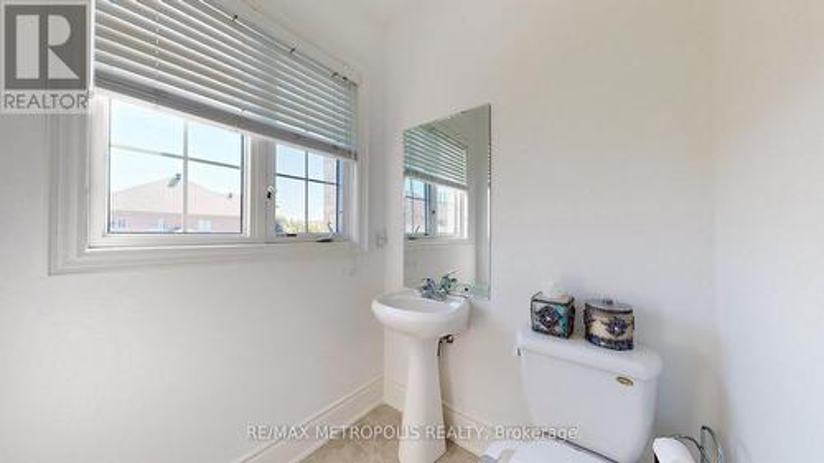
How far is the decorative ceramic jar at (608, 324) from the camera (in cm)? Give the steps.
Edges: (609, 299), (609, 349)
Physical size ≈ 17.1 cm
Size in pixels = 349 - 299 = 50 px
Focal length ≈ 280 px
Depth = focal length × physical size / size in pixels = 280 × 17.1 / 50 = 95.8 cm
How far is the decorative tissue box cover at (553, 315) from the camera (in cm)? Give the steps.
Edges: (564, 295), (563, 338)
Physical size ≈ 16.4 cm
Size in pixels = √((564 - 563)² + (338 - 295)²) = 43 px
Depth = focal length × physical size / size in pixels = 280 × 16.4 / 43 = 106.8 cm
